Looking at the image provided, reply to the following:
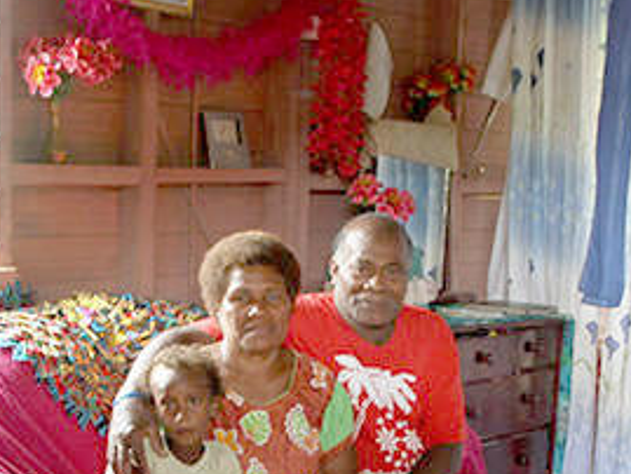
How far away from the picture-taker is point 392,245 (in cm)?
320

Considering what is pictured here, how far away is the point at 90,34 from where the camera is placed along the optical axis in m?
3.98

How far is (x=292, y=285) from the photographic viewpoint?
2883 mm

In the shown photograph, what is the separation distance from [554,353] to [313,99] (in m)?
1.45

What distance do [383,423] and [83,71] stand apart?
5.00 ft

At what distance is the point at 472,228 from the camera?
221 inches

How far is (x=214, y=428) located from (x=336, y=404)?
12.5 inches

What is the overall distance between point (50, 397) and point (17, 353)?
0.16m

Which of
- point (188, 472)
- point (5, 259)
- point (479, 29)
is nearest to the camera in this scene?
point (188, 472)

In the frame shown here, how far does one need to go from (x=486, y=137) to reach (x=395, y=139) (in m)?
0.79

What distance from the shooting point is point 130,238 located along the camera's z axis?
418 cm

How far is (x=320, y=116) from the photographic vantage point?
4685mm

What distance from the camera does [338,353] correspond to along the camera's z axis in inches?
125

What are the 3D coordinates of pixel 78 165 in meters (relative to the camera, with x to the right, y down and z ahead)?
(-0.78, -0.23, 4.00)

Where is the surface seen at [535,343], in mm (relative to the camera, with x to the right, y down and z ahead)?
(895, 436, 4883)

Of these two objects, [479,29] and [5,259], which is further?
[479,29]

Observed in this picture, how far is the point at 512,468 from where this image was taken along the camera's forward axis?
4810 millimetres

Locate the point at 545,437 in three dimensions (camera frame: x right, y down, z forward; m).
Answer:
(0.96, 0.84, 4.99)

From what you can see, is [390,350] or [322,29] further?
[322,29]

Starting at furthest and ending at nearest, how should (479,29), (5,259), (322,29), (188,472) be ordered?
(479,29)
(322,29)
(5,259)
(188,472)

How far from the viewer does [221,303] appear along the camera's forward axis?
2.86m

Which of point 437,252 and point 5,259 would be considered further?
point 437,252

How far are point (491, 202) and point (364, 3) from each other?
125 centimetres
